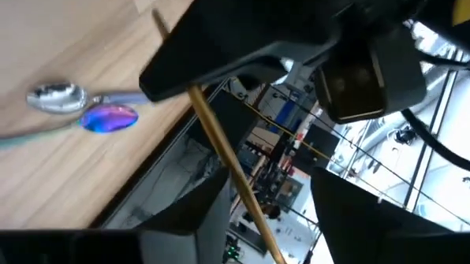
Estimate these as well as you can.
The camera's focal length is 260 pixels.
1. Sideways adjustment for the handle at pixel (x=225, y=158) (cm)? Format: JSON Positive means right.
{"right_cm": -2.2}
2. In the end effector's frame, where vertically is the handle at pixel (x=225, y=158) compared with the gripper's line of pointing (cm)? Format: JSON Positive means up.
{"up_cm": 0.5}
